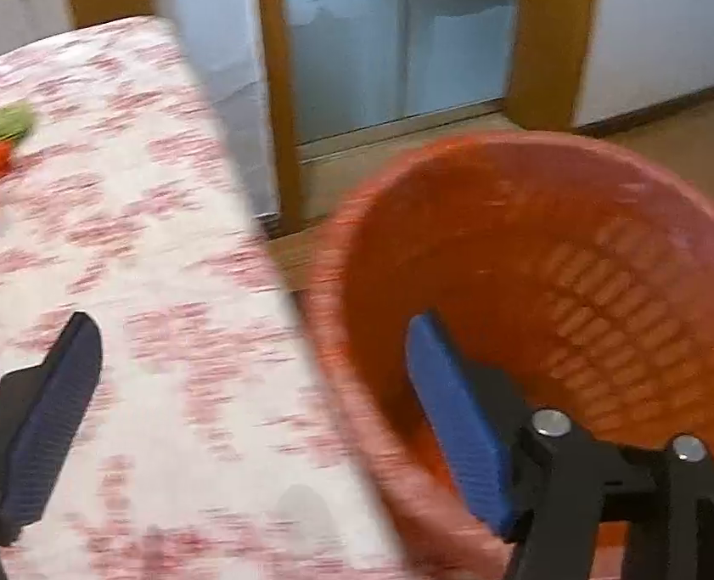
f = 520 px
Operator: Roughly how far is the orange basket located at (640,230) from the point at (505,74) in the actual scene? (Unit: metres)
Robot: 1.60 m
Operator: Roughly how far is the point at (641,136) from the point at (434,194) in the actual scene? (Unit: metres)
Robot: 1.87 m
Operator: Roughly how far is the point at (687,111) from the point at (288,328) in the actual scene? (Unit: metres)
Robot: 2.45 m
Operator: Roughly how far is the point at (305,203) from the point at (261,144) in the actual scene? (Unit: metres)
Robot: 0.33 m
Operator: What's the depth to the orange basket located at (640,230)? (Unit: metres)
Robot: 0.34 m
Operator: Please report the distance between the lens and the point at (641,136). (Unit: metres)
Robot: 1.77 m
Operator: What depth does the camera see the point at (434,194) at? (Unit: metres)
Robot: 0.33 m
